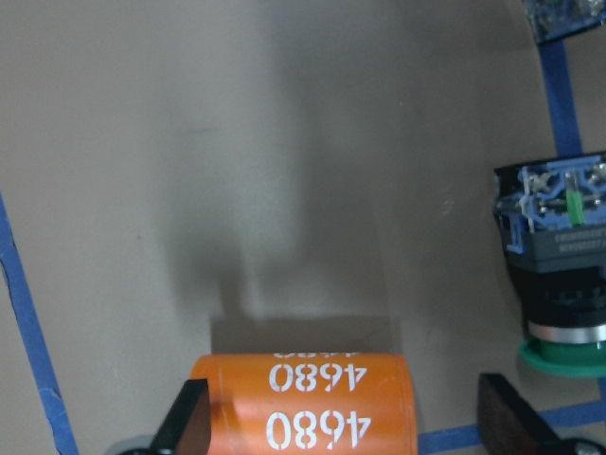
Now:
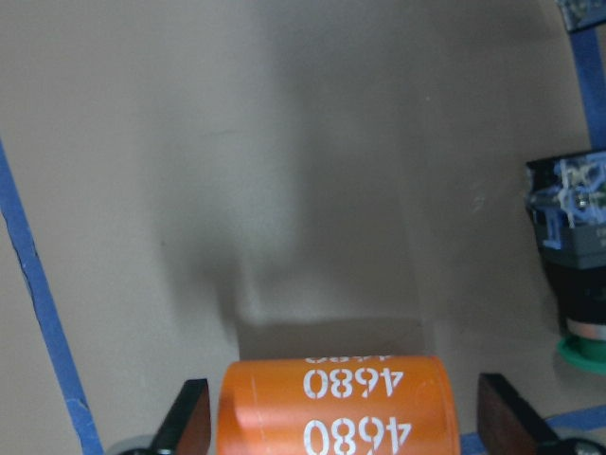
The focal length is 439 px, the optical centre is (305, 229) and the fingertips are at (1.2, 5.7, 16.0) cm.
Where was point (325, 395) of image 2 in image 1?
[289, 389]
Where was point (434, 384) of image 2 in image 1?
[395, 380]
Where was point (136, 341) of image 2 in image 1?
[110, 333]
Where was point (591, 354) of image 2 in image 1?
[550, 357]
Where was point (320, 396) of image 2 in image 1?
[284, 389]
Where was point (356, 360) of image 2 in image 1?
[323, 356]
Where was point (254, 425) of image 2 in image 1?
[219, 416]
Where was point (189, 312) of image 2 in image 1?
[164, 305]
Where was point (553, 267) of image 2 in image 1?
[516, 271]
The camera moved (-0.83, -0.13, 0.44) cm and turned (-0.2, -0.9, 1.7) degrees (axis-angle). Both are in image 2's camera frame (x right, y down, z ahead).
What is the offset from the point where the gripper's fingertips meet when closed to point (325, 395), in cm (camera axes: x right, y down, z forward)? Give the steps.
In image 1: (289, 389)
Lens distortion: small
With the camera's turn undone = (289, 389) rotated by (0.2, 0.9, -1.7) degrees = (301, 388)
Parallax in x = 301 - 325 = -24 px
Pixels from centre = 301 - 305 = -4 px
Depth = (focal length * move right - pixels from centre * move ahead) / parallax = (439 * (-0.83) - (-4) * 0.44) / (-24) = (-364.37 - (-1.76)) / (-24) = -362.61 / (-24) = 15.1 cm
Right of the camera = (x - centre x) * depth / focal length = (325 - 305) * 15.1 / 439 = 0.7 cm
Down from the camera = (y - centre y) * depth / focal length = (395 - 229) * 15.1 / 439 = 5.7 cm
From the fingertips = (right, down, depth) - fingertips = (0.7, 5.7, 15.1) - (1.2, 5.7, 16.0) = (-0.5, 0.0, -0.9) cm
Between the fingers? yes
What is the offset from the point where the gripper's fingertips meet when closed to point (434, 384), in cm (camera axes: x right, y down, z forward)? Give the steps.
In image 1: (395, 380)
Lens distortion: small
With the camera's turn undone = (395, 380) rotated by (0.2, 0.9, -1.7) degrees = (407, 376)
Parallax in x = 407 - 434 = -27 px
Pixels from centre = 407 - 305 = 102 px
Depth = (focal length * move right - pixels from centre * move ahead) / parallax = (439 * (-0.83) - 102 * 0.44) / (-27) = (-364.37 - 44.88) / (-27) = -409.25 / (-27) = 15.2 cm
Right of the camera = (x - centre x) * depth / focal length = (434 - 305) * 15.2 / 439 = 4.5 cm
Down from the camera = (y - centre y) * depth / focal length = (384 - 229) * 15.2 / 439 = 5.4 cm
From the fingertips = (right, down, depth) - fingertips = (4.5, 5.4, 15.2) - (1.2, 5.7, 16.0) = (3.3, -0.3, -0.8) cm
Between the fingers? maybe
